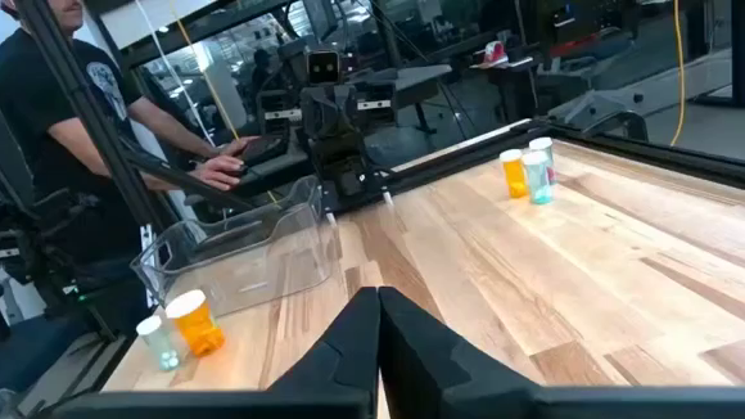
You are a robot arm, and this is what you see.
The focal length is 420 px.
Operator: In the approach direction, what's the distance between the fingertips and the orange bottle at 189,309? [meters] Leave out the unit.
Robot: 0.297
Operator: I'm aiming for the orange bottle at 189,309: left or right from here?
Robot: left
